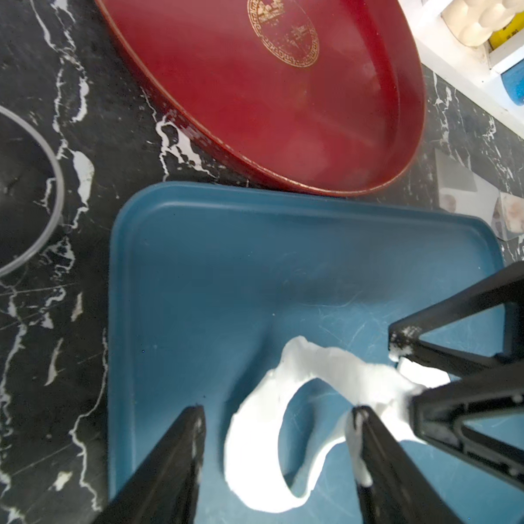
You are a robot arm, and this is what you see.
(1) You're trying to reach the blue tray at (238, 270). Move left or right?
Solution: My answer: left.
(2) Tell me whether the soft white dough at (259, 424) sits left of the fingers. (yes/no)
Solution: yes
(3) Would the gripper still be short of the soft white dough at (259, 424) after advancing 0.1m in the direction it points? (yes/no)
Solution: no
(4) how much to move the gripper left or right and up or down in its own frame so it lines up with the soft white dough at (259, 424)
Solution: Go 1.2cm to the left and 6.2cm down.
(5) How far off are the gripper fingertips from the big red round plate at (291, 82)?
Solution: About 23.4cm straight-line.
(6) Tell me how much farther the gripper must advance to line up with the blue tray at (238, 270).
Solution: Roughly 9.6cm.
